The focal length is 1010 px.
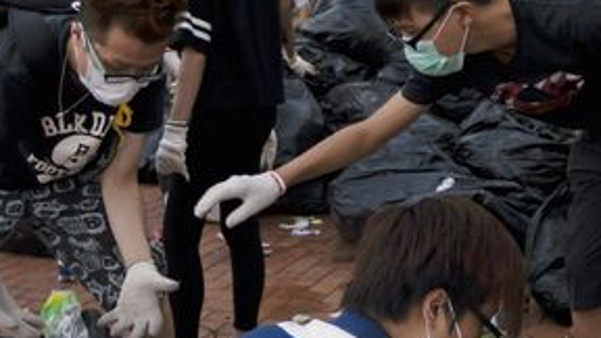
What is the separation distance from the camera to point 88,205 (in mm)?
2695

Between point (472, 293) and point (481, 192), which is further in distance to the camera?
point (481, 192)

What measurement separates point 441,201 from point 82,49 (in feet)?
3.62

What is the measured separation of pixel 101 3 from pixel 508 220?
86.9 inches

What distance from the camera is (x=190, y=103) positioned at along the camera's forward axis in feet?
9.94

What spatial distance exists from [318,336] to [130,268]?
1222 mm

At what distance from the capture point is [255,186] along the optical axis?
2.35 metres

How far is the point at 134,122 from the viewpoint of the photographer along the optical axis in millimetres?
2603

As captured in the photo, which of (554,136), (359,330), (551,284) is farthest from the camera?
(554,136)

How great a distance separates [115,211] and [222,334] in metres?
1.23

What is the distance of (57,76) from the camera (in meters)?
2.39

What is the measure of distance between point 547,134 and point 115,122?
224 centimetres

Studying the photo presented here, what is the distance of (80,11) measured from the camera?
2323 millimetres

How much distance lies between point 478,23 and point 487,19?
20 millimetres

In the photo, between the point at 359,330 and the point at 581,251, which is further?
the point at 581,251

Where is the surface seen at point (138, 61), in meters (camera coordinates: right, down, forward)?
(-0.34, -0.23, 2.23)

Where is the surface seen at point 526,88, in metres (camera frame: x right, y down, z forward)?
(0.50, -0.17, 2.18)

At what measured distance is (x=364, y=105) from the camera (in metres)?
5.34

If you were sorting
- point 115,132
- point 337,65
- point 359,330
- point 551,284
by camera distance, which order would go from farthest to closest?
point 337,65 > point 551,284 > point 115,132 > point 359,330

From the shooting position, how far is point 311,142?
5027 mm

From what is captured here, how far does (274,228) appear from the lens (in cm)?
502

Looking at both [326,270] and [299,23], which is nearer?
[326,270]

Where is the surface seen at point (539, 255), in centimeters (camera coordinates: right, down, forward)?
(86, 32, 363)
